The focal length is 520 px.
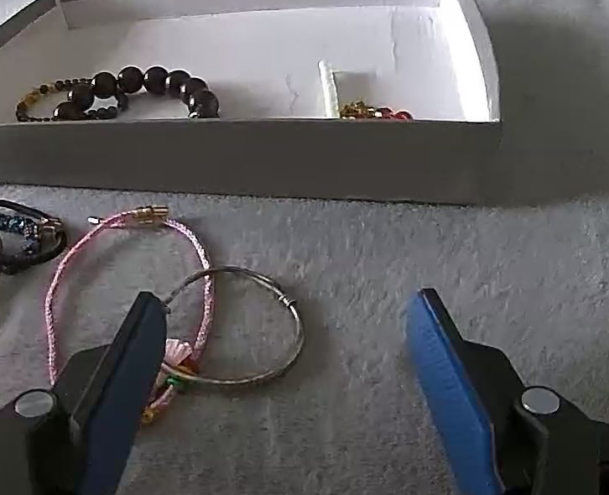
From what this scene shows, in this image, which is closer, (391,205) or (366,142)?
(366,142)

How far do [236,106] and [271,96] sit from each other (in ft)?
0.060

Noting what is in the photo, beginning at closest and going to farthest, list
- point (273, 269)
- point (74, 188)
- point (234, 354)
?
point (234, 354) < point (273, 269) < point (74, 188)

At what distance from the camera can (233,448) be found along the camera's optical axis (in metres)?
0.132

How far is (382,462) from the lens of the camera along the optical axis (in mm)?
126

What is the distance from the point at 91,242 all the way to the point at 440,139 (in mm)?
136

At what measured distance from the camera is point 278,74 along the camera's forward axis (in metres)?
0.263

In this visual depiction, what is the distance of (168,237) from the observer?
7.43 inches

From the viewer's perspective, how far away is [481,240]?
17.6 centimetres

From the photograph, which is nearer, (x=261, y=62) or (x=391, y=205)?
(x=391, y=205)

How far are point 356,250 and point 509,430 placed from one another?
10.7 centimetres

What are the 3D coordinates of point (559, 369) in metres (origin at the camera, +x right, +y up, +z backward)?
(0.075, -0.038, -0.138)

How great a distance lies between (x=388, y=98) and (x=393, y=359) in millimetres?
138

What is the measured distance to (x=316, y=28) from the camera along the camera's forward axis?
0.970 feet

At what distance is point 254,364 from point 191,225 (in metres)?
0.066

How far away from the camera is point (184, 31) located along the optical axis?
315mm

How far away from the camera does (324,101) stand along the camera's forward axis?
241 millimetres

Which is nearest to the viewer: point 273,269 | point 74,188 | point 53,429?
point 53,429

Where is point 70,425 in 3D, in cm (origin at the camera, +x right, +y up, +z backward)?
(-3.7, -3.0, -7.4)

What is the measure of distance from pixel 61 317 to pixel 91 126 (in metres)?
0.073

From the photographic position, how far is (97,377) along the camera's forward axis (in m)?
0.086

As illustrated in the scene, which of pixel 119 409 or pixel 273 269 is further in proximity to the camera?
pixel 273 269

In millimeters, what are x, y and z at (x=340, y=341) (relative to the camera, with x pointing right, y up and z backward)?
(11, -28, -154)
